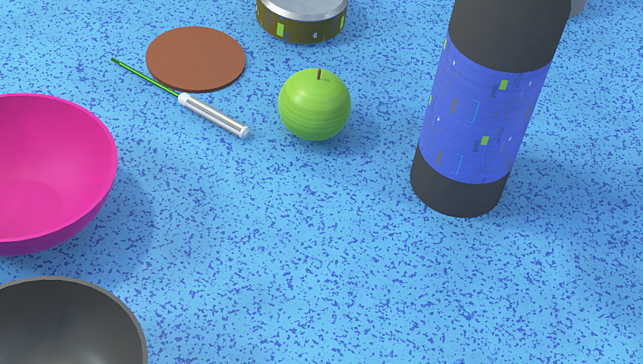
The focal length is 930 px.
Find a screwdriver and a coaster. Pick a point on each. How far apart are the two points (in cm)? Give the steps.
Screwdriver: at (198, 107), depth ≈ 76.9 cm
Coaster: at (195, 59), depth ≈ 81.9 cm
Offset across the image ≈ 4.7 cm
Depth offset = 81.9 − 76.9 = 5.0 cm
Distance = √(offset across the image² + depth offset²) = √(4.7² + 5.0²) = 6.9 cm
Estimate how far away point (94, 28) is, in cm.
83.9
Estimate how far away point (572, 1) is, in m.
0.908
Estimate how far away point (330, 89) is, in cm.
73.6
